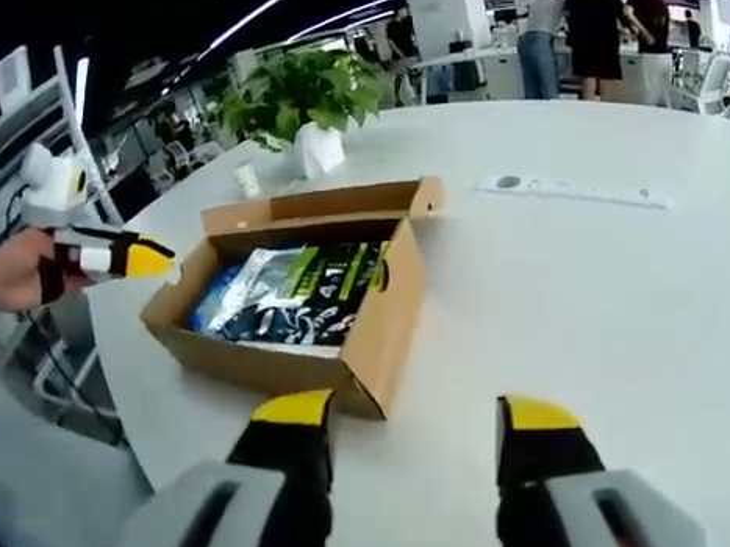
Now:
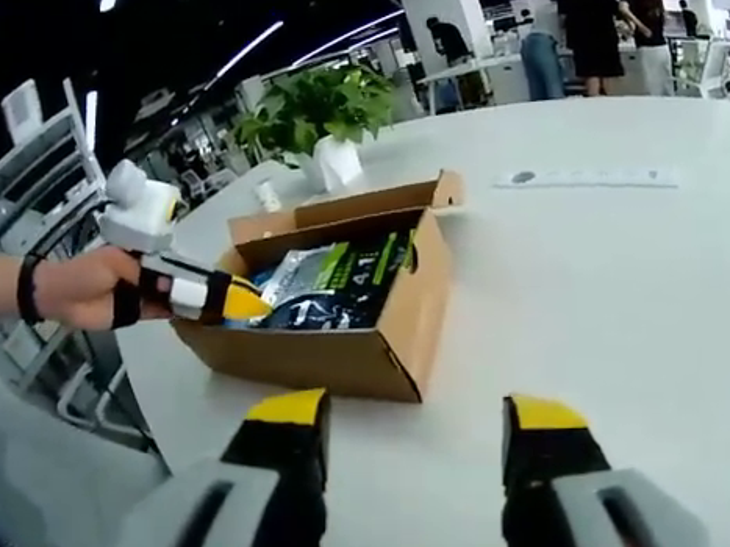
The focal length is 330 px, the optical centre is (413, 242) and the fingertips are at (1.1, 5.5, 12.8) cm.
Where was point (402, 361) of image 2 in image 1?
[365, 385]
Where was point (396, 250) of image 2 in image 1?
[365, 263]
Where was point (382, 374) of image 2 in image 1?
[346, 394]
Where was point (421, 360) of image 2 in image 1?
[386, 380]
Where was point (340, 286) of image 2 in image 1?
[305, 296]
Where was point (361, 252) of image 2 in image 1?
[330, 260]
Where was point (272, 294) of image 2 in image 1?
[237, 295]
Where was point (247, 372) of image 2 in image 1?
[216, 374]
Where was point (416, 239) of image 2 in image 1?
[388, 254]
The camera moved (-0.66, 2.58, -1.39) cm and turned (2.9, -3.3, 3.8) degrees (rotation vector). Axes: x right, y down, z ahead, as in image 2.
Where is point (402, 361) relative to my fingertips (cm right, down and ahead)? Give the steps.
In image 1: (365, 385)
Lens distortion: too large to triangulate
Depth by eye ~ 21.5 cm
Right of the camera ~ -0.8 cm
Down from the camera ~ 8.1 cm
From the fingertips = (right, down, depth) - fingertips = (-0.8, 8.1, 21.5) - (1.1, 5.5, 12.8) = (-1.9, 2.6, 8.7) cm
Between the fingers? no
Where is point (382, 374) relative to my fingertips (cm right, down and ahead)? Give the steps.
In image 1: (346, 394)
Lens distortion: too large to triangulate
Depth by eye ~ 22.4 cm
Right of the camera ~ -2.3 cm
Down from the camera ~ 9.5 cm
From the fingertips = (right, down, depth) - fingertips = (-2.3, 9.5, 22.4) - (1.1, 5.5, 12.8) = (-3.4, 4.0, 9.6) cm
Between the fingers? no
